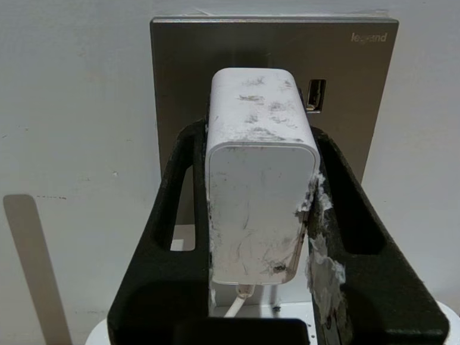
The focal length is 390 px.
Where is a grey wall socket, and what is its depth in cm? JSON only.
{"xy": [351, 82], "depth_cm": 13.4}
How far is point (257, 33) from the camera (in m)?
0.124
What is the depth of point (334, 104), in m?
0.138
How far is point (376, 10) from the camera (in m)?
0.131
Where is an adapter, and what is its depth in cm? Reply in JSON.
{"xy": [257, 171], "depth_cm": 9.4}
